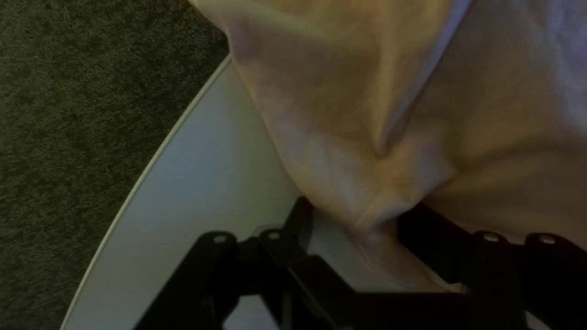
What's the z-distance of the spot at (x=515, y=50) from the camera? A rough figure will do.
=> 5 in
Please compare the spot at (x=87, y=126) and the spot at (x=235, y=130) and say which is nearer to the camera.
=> the spot at (x=235, y=130)
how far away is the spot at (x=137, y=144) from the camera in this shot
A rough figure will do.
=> 35 in
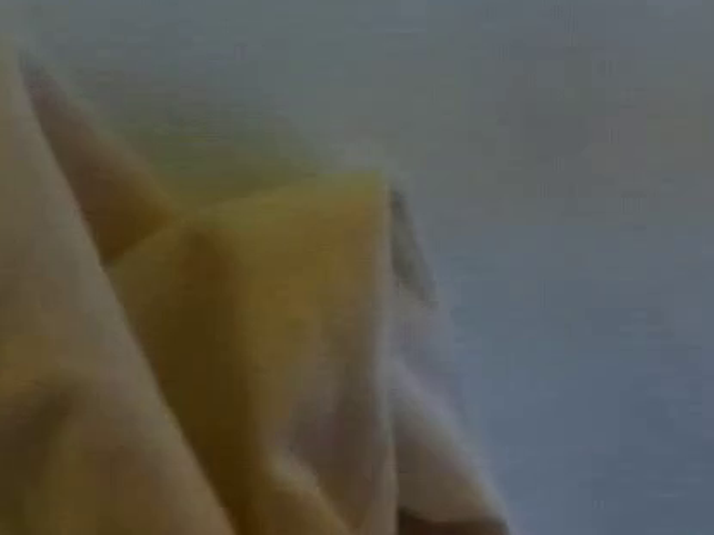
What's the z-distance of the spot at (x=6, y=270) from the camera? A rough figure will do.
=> 6 in
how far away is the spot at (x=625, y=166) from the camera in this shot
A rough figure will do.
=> 8 in
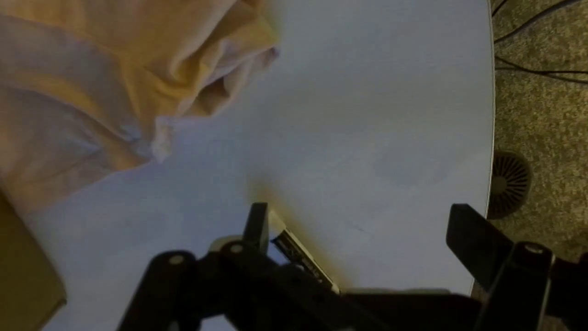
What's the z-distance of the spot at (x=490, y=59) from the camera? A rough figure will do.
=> 10 in
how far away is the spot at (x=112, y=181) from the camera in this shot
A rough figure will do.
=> 10 in
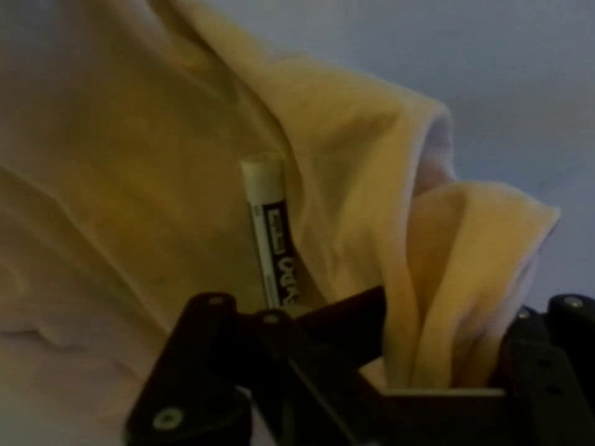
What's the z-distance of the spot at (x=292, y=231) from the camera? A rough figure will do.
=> 8 in
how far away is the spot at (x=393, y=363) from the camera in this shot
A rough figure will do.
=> 4 in
